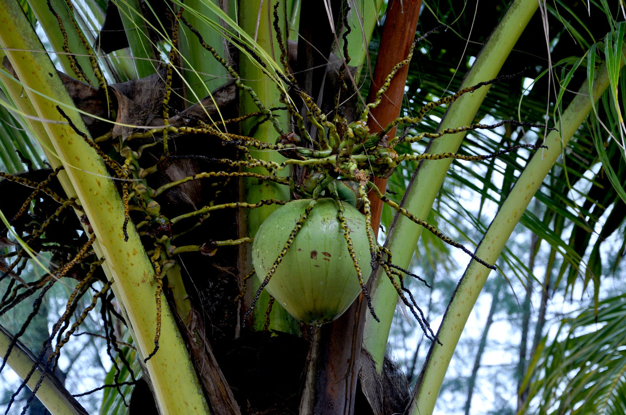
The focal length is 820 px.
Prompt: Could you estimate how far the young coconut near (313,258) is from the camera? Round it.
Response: 138 centimeters

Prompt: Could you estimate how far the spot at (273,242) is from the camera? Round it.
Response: 141 centimeters

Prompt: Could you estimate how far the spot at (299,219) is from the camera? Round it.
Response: 140 centimeters

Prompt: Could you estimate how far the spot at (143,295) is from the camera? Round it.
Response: 145 centimeters

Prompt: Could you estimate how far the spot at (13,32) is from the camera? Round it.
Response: 134 centimeters

